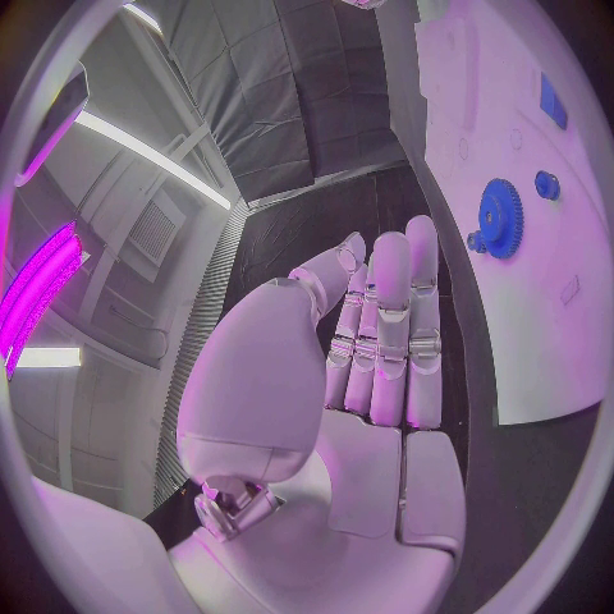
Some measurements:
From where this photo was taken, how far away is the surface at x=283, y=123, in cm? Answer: 83.8 cm
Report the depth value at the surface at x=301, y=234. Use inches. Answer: 41.5 in
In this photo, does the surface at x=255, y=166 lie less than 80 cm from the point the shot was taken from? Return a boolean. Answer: false
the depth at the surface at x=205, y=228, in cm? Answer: 181.8 cm
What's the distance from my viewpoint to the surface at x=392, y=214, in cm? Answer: 81.2 cm
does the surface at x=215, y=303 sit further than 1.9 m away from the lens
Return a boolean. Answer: false
